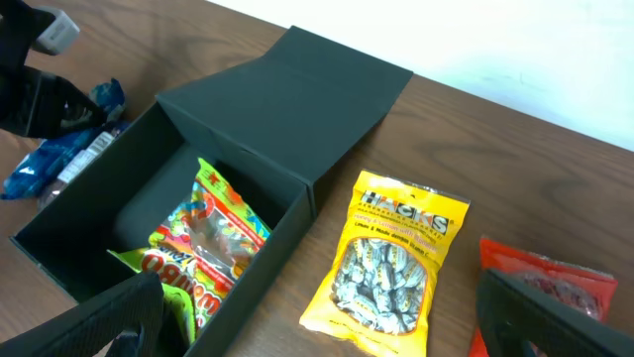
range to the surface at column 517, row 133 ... 38 cm
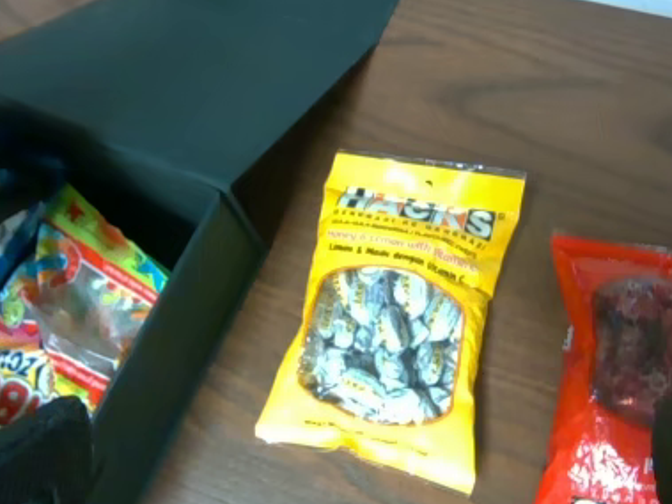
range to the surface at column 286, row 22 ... 40 cm
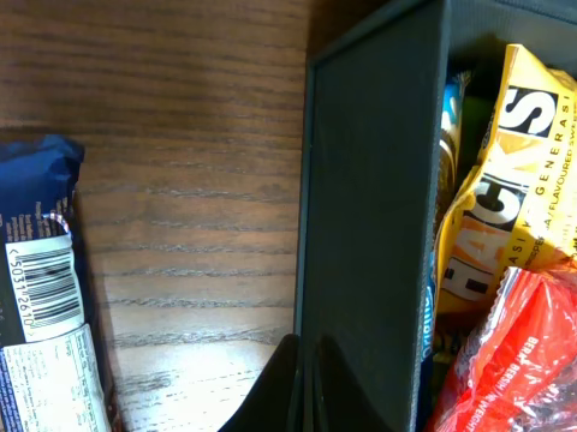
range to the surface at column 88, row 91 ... 14 cm
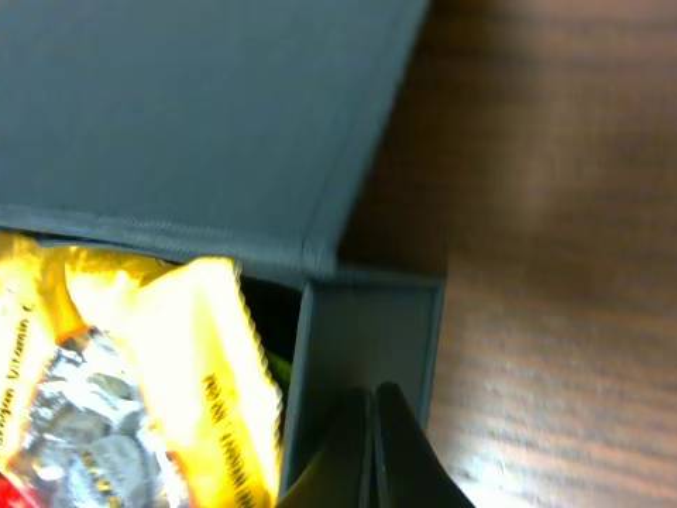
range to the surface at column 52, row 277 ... 15 cm
